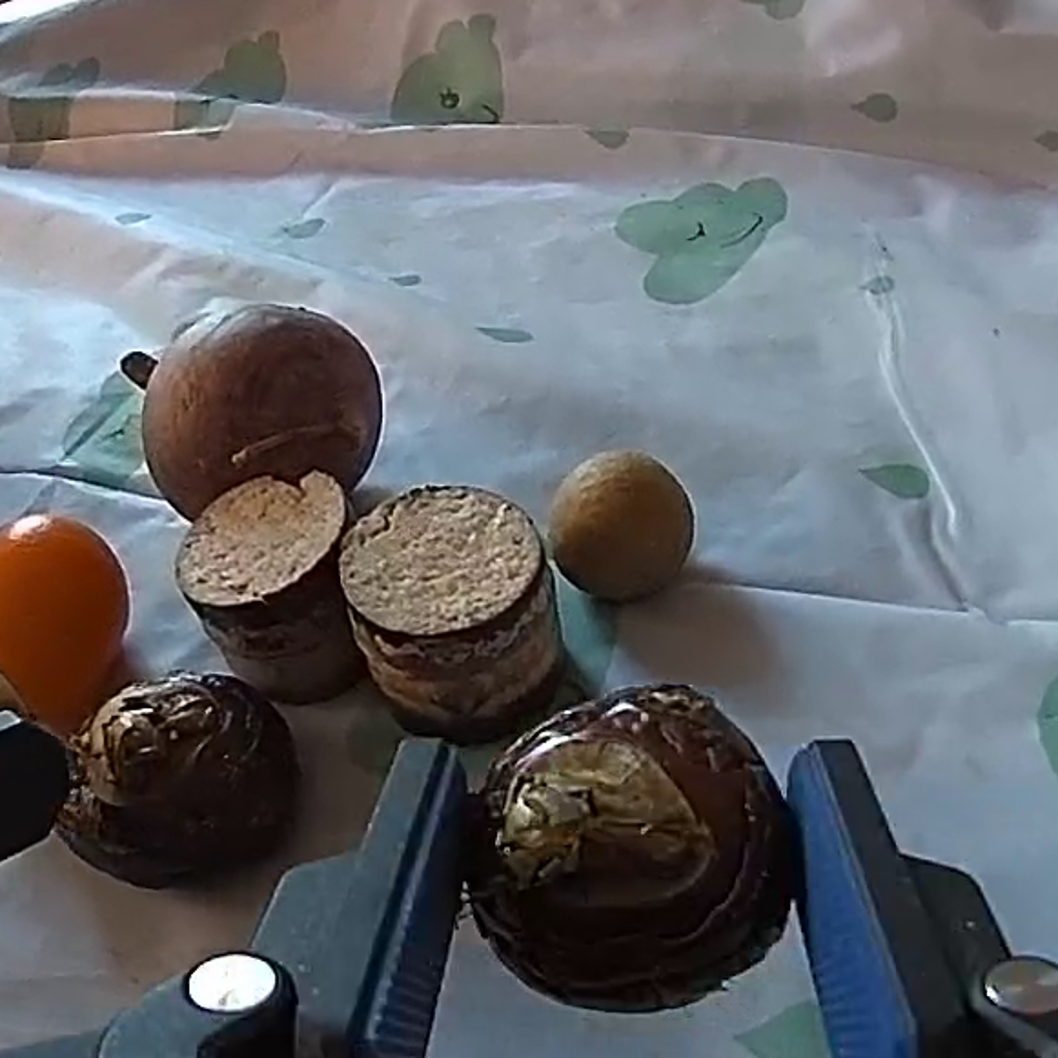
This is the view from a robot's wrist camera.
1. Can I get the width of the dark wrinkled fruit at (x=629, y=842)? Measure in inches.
1.3 inches
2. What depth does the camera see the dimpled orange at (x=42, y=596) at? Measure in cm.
17.9 centimeters
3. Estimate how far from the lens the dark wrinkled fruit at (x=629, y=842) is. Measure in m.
0.107 meters
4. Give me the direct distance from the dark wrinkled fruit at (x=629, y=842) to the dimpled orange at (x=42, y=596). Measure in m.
0.127 meters
